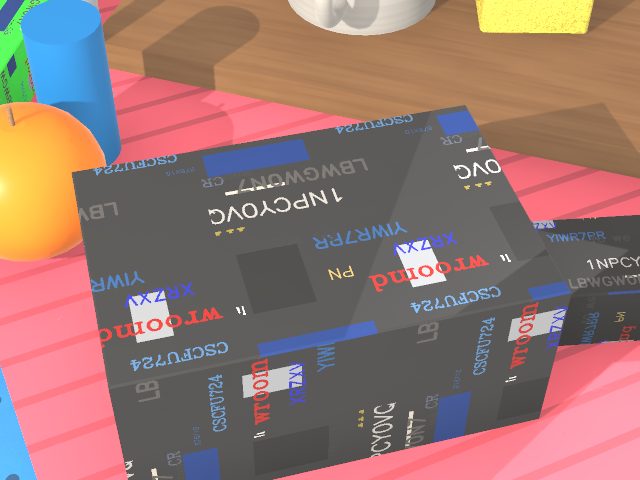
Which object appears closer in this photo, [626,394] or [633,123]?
[626,394]

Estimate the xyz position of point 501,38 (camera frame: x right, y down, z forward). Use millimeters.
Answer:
(105, -117, 648)

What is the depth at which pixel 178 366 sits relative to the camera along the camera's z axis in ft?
1.307

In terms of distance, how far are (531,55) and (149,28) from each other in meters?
0.222

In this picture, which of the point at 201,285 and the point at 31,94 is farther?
the point at 31,94

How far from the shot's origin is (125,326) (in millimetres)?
411

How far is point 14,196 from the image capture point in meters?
0.498

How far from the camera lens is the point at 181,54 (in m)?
0.635

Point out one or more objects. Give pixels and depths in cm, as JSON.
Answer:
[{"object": "box", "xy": [316, 298], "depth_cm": 42.1}]

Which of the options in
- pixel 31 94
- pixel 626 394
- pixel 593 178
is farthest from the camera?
pixel 31 94

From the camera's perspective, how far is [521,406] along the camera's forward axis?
47.4cm

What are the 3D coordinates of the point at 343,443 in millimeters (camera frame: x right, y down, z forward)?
(10, 83, 457)

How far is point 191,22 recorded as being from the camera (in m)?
0.657

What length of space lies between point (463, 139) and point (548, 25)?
192mm

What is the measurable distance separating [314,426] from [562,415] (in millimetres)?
117

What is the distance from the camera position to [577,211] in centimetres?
57.5

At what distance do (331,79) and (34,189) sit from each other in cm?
19.3

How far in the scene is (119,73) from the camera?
651 millimetres
